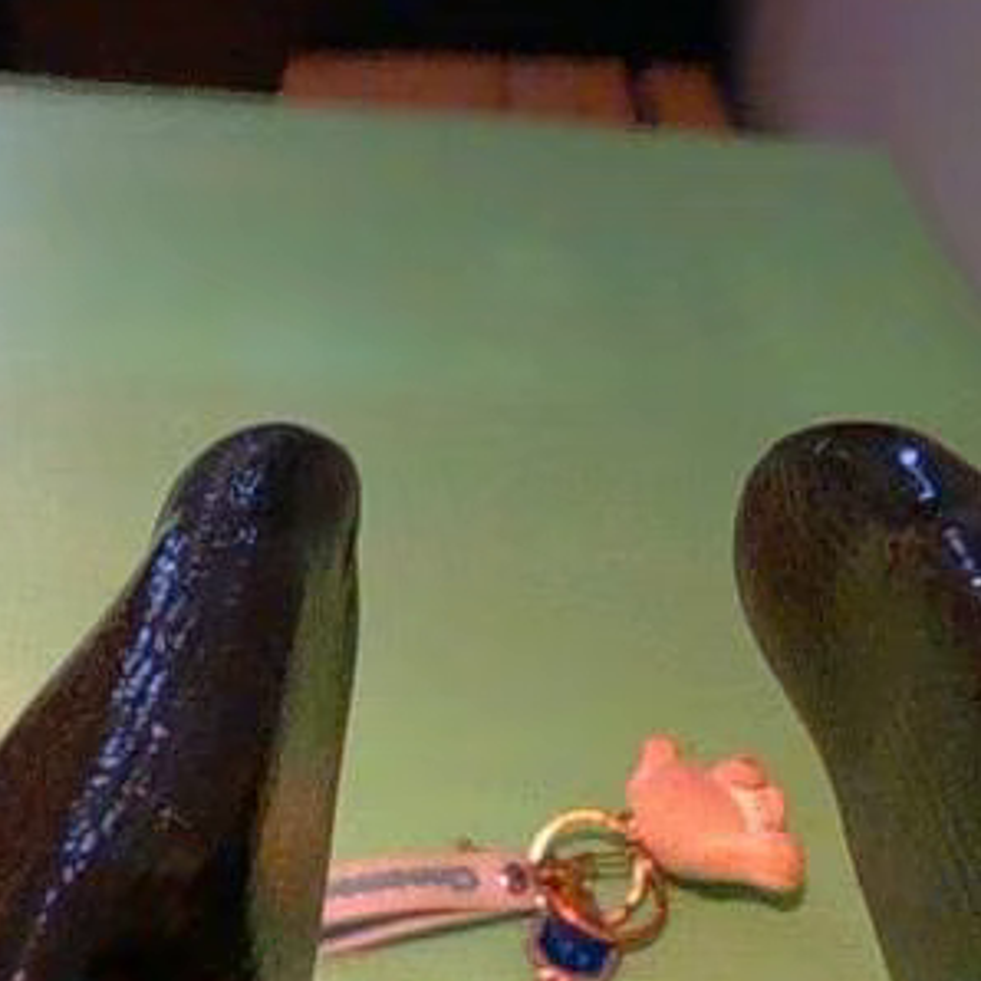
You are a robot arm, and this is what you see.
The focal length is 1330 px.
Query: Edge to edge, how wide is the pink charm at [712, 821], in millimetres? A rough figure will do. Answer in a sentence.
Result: The true width of the pink charm at [712, 821] is 39 millimeters.
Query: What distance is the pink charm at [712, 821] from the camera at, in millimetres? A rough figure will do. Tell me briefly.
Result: The pink charm at [712, 821] sits 299 millimeters from the camera.
